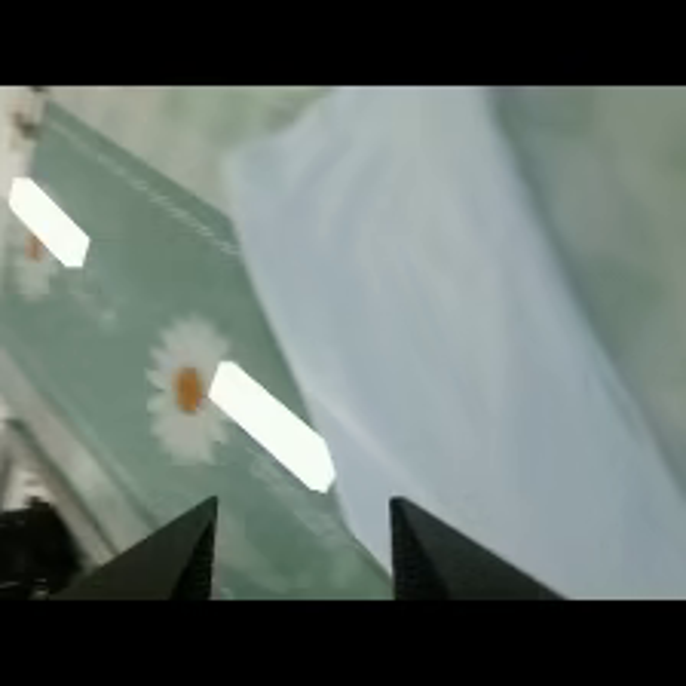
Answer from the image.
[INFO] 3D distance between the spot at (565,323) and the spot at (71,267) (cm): 44.9
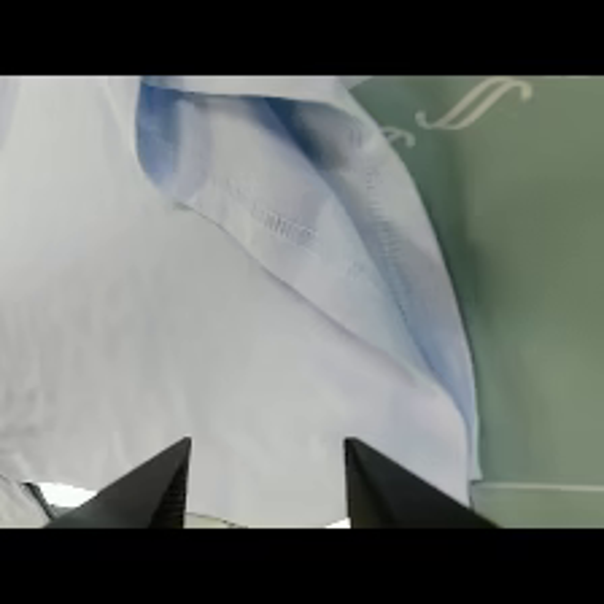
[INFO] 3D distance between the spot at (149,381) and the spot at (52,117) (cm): 14.5
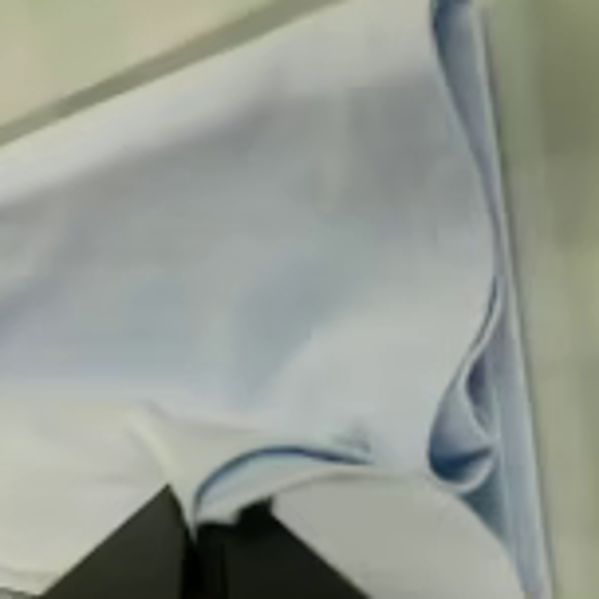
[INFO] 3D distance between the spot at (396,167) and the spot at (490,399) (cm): 5.9
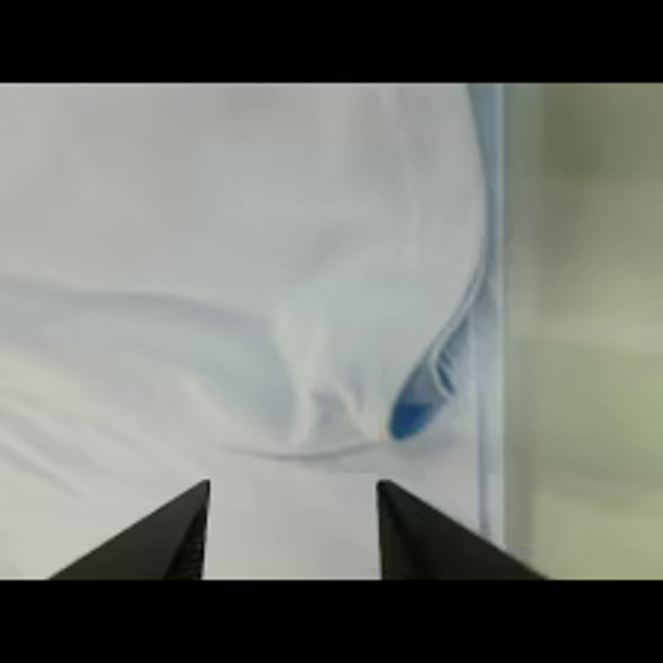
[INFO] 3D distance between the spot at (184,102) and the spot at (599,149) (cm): 11.7
